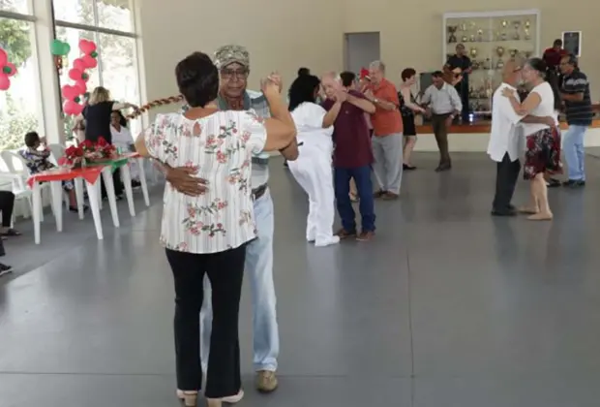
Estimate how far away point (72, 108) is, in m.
8.555
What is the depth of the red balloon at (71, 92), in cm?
854.7
